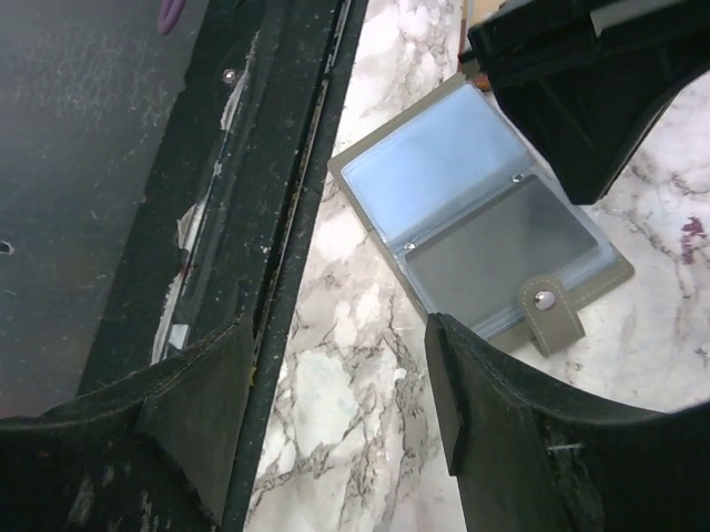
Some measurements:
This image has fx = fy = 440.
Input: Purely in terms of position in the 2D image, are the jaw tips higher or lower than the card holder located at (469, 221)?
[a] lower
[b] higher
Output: a
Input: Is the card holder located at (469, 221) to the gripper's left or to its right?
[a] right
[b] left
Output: a
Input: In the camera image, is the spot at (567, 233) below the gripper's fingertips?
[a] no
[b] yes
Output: a
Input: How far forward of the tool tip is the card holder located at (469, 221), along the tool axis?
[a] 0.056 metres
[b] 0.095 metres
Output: b
